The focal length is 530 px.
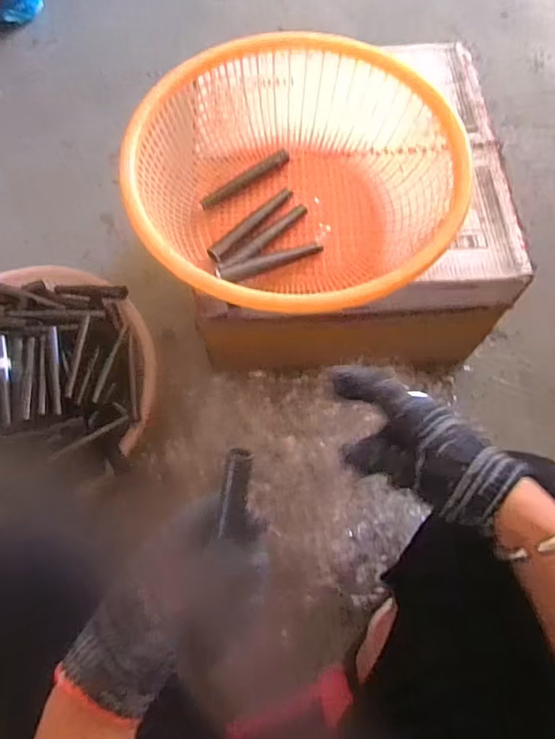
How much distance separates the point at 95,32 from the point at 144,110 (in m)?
0.870

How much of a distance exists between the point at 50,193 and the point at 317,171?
634 millimetres

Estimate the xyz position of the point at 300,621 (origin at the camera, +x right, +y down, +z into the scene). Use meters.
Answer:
(0.031, 0.367, 0.817)

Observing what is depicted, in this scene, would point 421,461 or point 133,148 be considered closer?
point 421,461

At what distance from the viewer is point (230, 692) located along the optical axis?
31.06 inches

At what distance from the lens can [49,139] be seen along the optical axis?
1137mm

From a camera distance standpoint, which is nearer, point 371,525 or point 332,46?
point 332,46

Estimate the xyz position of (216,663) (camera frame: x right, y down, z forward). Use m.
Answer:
(-0.089, 0.416, 0.793)

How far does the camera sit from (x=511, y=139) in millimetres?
1129

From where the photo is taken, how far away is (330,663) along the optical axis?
32.00 inches

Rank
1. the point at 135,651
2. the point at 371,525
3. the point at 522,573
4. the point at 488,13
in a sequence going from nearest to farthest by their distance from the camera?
the point at 135,651
the point at 522,573
the point at 371,525
the point at 488,13

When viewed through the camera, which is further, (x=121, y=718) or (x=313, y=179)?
(x=313, y=179)

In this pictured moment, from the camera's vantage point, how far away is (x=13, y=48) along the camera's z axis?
48.07 inches

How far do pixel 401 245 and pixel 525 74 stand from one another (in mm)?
785

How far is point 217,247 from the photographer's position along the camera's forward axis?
2.266 feet

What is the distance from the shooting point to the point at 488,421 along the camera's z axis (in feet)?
3.115

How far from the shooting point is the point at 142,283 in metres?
0.995

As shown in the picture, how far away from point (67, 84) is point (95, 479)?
993mm

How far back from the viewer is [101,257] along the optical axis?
102.0 centimetres

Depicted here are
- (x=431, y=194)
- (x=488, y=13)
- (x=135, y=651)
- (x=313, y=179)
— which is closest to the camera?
(x=135, y=651)

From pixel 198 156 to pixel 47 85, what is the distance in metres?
0.743

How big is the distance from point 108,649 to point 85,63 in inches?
52.83

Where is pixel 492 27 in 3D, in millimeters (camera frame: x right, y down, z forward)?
(516, -828, 1246)
